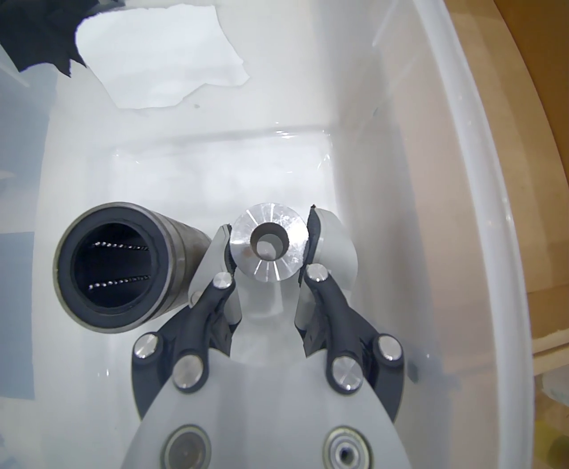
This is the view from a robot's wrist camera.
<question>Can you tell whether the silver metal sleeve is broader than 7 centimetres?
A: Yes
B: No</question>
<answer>B: No</answer>
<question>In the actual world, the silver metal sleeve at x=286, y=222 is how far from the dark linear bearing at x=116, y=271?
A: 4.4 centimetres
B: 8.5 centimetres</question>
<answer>B: 8.5 centimetres</answer>
